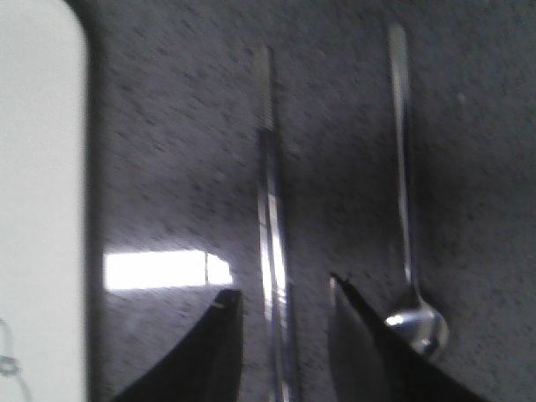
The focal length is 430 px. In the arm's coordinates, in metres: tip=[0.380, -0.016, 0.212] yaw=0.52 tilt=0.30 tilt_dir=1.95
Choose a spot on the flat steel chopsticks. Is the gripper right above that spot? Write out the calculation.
Flat steel chopsticks: at (271, 265)
Going straight down, the gripper lands at: (280, 254)
Error right in the picture ~ -0.004 m
Error up in the picture ~ -0.006 m
Picture right, in the arm's axes = (cos(yaw), sin(yaw)) = (cos(0.52), sin(0.52)) = (0.868, 0.497)
Picture up, in the arm's axes = (-sin(yaw), cos(yaw)) = (-0.497, 0.868)
Move = error right * picture right + error up * picture up = -0.004 * (0.868, 0.497) + (-0.006) * (-0.497, 0.868) = (0.000, -0.007) m
New position = tip + move = (0.380, -0.016) + (0.000, -0.007) = (0.380, -0.023) m
Length of the move = sqrt(0.000**2 + (-0.007)**2) = 0.007 m
Lined up (within 0.02 m)? 0.007 < 0.02, so yes
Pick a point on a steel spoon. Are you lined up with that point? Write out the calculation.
Steel spoon: at (407, 203)
Going straight down, the gripper lands at: (280, 254)
Error right in the picture ~ 0.063 m
Error up in the picture ~ 0.023 m
Picture right, in the arm's axes = (cos(yaw), sin(yaw)) = (cos(0.52), sin(0.52)) = (0.868, 0.497)
Picture up, in the arm's axes = (-sin(yaw), cos(yaw)) = (-0.497, 0.868)
Move = error right * picture right + error up * picture up = 0.063 * (0.868, 0.497) + 0.023 * (-0.497, 0.868) = (0.043, 0.051) m
New position = tip + move = (0.380, -0.016) + (0.043, 0.051) = (0.423, 0.035) m
Length of the move = sqrt(0.043**2 + 0.051**2) = 0.067 m
Lined up (within 0.02 m)? 0.067 >= 0.02, so no
